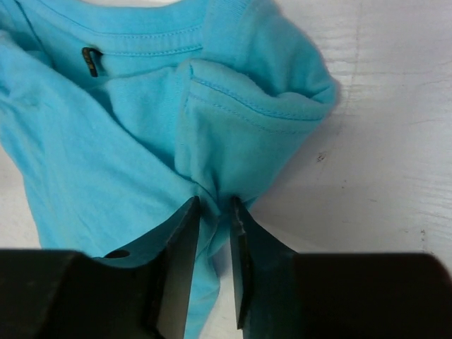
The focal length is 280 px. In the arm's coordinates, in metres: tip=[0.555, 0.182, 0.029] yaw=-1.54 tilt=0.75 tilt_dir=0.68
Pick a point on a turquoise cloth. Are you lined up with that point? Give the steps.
Turquoise cloth: pixel (209, 91)
Spot straight below the gripper: (214, 204)
Error right in the image: about 0.004 m
Error up in the image: about 0.059 m
Image right, in the arm's axes = (cos(yaw), sin(yaw)) = (cos(-1.54), sin(-1.54)) = (0.031, -1.000)
Image up, in the arm's axes = (-sin(yaw), cos(yaw)) = (1.000, 0.031)
Move = error right * image right + error up * image up = 0.004 * (0.031, -1.000) + 0.059 * (1.000, 0.031) = (0.059, -0.002) m
Target = tip + move = (0.555, 0.182) + (0.059, -0.002) = (0.614, 0.180) m
Length of the move = sqrt(0.059^2 + (-0.002)^2) = 0.059 m
Lined up (within 0.02 m)? 0.059 >= 0.02, so no
